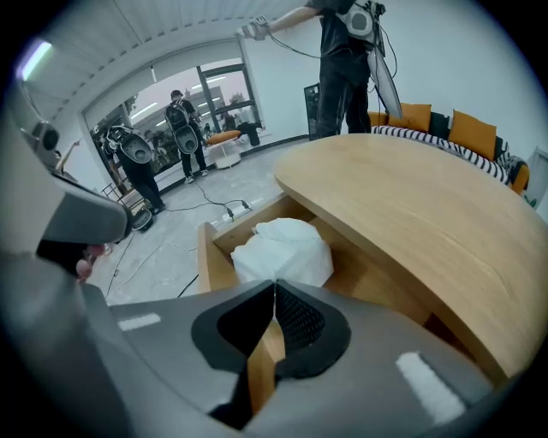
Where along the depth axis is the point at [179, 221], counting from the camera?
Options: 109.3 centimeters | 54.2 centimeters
109.3 centimeters
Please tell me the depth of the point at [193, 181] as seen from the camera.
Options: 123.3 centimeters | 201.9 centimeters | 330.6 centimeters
201.9 centimeters
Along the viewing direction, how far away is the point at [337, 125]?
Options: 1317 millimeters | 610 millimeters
610 millimeters
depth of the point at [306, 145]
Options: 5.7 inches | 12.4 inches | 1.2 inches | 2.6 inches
12.4 inches
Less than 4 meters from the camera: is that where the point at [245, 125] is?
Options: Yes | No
Yes
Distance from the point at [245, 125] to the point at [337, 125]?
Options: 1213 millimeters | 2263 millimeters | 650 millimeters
2263 millimeters
